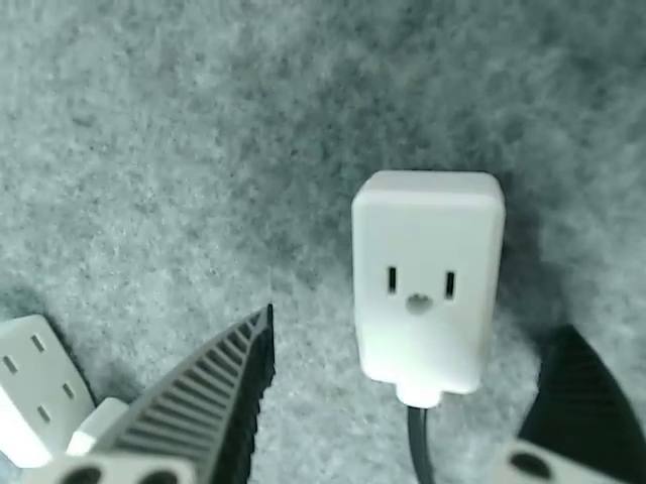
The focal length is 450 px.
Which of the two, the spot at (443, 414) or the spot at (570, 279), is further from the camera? The spot at (443, 414) is further away.
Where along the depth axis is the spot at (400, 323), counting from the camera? That's 4.0 inches.
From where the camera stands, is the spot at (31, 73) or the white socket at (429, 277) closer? the white socket at (429, 277)
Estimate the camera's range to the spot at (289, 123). About 4.5 inches from the camera.
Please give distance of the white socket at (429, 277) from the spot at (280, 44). It's about 2.6 inches.
